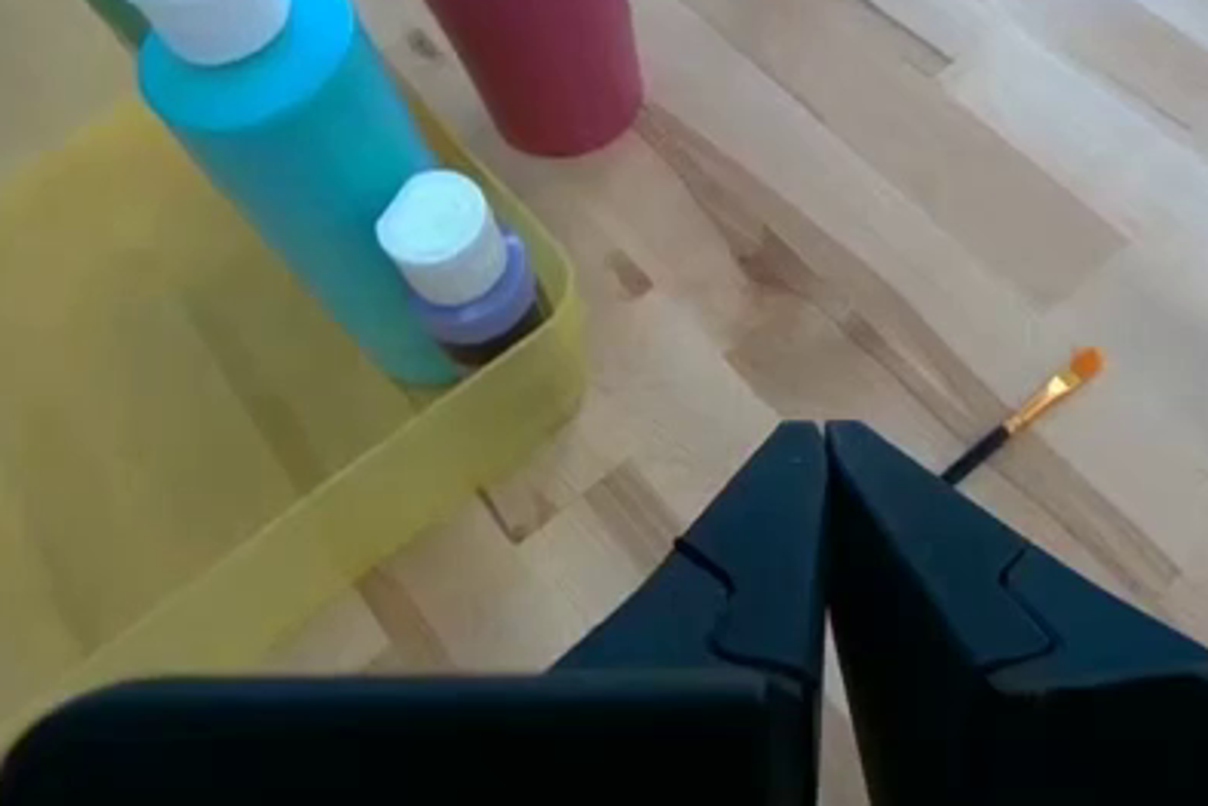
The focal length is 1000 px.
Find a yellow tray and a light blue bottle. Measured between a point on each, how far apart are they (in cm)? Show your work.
Yellow tray: at (127, 461), depth ≈ 32.3 cm
Light blue bottle: at (265, 81), depth ≈ 21.0 cm
Gap in the image plane ≈ 14.0 cm
Depth gap = 32.3 − 21.0 = 11.3 cm
Distance = √(gap in the image plane² + depth gap²) = √(14.0² + 11.3²) = 18.0 cm
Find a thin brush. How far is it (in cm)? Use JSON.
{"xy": [1089, 360], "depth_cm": 31.5}
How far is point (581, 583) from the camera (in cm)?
29.4
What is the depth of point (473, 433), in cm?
27.7
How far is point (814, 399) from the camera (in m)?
0.317
